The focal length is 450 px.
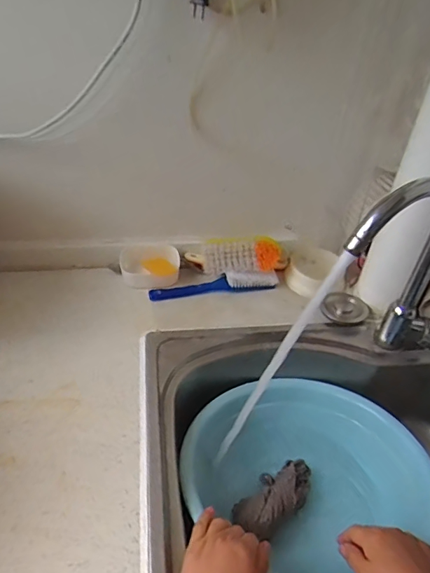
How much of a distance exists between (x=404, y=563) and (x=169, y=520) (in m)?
0.256

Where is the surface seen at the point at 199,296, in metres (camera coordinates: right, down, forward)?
(-0.027, 0.018, 0.793)

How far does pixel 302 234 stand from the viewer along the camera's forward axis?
813 mm

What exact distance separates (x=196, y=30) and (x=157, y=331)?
0.443 metres

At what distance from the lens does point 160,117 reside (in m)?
0.718

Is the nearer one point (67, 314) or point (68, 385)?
point (68, 385)

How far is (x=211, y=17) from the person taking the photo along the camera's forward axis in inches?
23.69

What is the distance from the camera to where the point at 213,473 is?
685 millimetres

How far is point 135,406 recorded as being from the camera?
0.628 meters

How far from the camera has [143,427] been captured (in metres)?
0.601

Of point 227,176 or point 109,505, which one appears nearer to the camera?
point 109,505

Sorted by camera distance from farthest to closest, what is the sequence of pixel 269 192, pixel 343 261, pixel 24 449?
pixel 269 192 > pixel 24 449 > pixel 343 261

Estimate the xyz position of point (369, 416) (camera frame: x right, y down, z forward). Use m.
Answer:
(0.247, 0.208, 0.720)

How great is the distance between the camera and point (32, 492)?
1.749ft

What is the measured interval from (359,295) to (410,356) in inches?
5.26

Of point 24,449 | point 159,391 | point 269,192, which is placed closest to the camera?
point 24,449

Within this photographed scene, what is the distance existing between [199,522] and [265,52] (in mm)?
612

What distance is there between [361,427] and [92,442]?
0.419m

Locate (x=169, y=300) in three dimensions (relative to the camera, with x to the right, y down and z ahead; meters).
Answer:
(-0.079, 0.024, 0.784)

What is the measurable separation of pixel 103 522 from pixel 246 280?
0.445m

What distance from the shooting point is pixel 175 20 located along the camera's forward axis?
0.603 metres

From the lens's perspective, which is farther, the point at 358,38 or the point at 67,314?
the point at 67,314

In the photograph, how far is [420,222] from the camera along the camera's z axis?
65.7 centimetres
